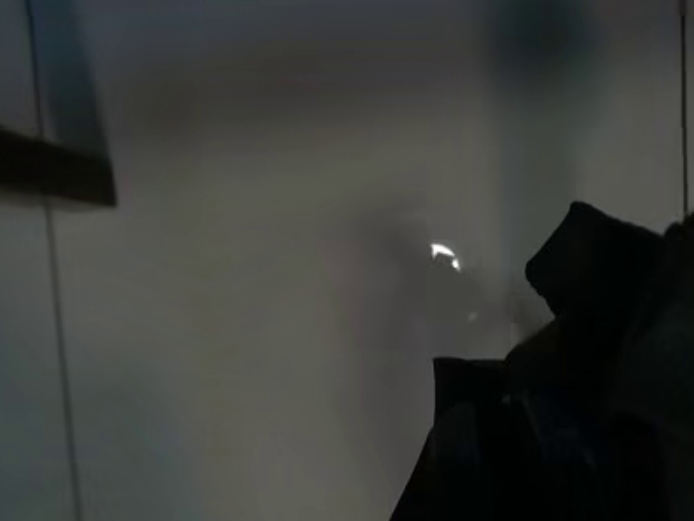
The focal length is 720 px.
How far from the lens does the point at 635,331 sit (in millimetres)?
100

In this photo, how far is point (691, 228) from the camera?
0.105 m

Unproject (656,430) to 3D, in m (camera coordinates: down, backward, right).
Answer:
(0.023, -0.093, 0.043)

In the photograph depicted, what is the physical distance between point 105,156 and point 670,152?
545 mm

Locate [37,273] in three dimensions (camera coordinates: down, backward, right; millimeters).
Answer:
(14, -714, -291)

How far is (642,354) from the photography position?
0.319ft

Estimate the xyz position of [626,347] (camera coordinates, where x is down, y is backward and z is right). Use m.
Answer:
(0.012, -0.099, 0.041)

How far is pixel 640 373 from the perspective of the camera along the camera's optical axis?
0.096 meters

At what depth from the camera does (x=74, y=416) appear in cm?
70.0

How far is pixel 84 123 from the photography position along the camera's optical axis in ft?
2.337

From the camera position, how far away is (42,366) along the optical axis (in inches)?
27.99

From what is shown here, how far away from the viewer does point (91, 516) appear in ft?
2.293

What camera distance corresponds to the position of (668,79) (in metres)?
0.695
